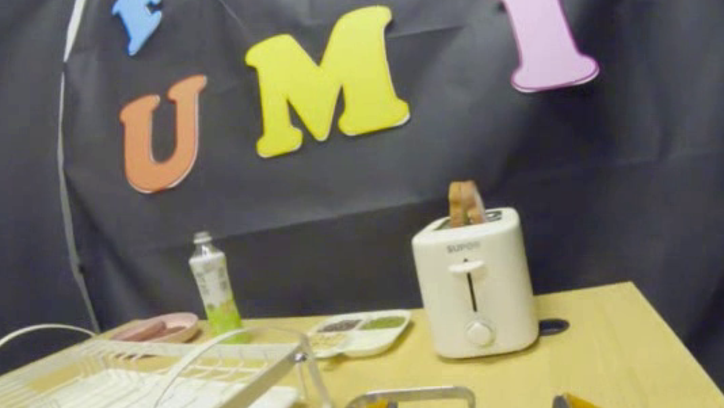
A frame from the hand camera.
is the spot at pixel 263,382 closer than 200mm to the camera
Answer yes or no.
No
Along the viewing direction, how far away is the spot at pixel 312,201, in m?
0.862m
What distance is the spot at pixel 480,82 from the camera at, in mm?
741mm
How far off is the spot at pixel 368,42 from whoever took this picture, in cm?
81.6cm
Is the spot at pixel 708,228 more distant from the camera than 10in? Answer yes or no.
Yes
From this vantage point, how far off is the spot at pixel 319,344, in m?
0.570m
